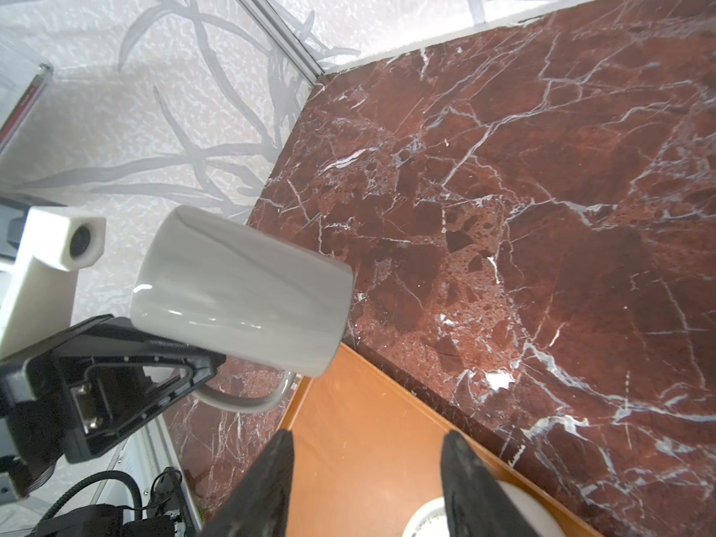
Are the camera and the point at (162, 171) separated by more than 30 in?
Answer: No
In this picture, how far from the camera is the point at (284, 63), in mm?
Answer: 660 mm
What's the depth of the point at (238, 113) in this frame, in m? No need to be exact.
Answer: 0.63 m
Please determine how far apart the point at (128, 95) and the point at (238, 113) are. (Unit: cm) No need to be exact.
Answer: 18 cm
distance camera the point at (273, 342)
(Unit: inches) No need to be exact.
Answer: 7 in
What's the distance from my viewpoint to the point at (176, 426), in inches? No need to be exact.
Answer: 21 in
